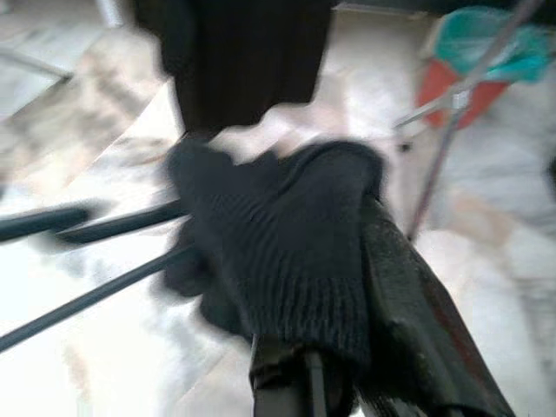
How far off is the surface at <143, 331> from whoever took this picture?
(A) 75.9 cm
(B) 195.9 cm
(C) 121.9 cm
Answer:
A
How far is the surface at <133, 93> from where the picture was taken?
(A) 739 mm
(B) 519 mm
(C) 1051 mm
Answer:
C
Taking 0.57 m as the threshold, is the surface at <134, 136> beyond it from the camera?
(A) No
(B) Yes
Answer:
B
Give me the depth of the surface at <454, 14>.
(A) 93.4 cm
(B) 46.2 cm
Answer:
A
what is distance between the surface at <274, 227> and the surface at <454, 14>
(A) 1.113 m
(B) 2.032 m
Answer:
A
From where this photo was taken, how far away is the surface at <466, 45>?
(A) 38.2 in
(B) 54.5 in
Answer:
A
